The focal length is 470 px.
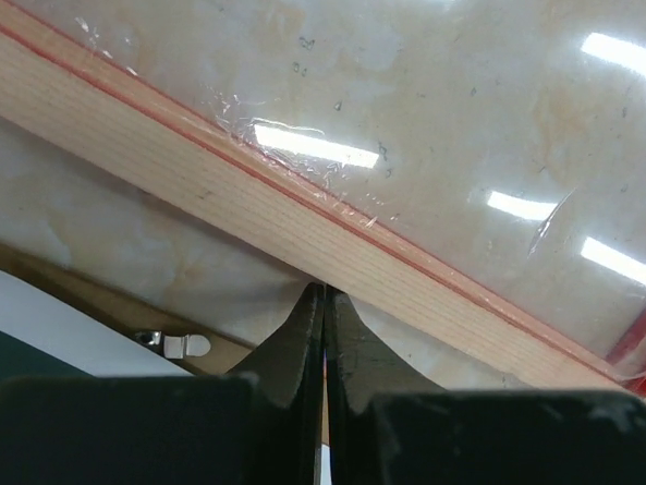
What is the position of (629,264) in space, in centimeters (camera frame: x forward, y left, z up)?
(18.7, -12.3, -0.9)

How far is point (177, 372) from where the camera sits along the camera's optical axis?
146 millimetres

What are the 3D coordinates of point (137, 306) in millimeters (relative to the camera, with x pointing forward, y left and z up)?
(139, 54, -19)

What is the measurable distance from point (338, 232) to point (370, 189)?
0.017m

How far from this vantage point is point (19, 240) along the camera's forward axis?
12.4 centimetres

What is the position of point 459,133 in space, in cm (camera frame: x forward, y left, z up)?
(14.8, -4.3, 3.4)

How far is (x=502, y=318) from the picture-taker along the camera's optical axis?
17.2 centimetres

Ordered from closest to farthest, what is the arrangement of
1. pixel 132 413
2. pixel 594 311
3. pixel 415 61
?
pixel 132 413, pixel 415 61, pixel 594 311

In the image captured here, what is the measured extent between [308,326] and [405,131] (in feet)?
0.230

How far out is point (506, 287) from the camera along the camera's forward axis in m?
0.174

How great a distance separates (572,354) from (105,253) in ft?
0.588

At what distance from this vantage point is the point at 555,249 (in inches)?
6.87

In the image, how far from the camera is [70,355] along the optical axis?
135 mm

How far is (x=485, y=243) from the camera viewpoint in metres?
0.165

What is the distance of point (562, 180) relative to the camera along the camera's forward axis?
16.5 cm

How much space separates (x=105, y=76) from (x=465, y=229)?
0.388 feet

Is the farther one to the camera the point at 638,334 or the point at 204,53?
the point at 638,334

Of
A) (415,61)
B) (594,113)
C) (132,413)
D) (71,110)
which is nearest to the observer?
(132,413)

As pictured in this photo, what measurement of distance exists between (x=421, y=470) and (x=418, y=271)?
128 mm

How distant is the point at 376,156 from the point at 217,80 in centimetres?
5.1

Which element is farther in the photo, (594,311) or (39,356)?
(594,311)

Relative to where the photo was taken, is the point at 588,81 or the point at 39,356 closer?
the point at 39,356

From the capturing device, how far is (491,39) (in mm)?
140
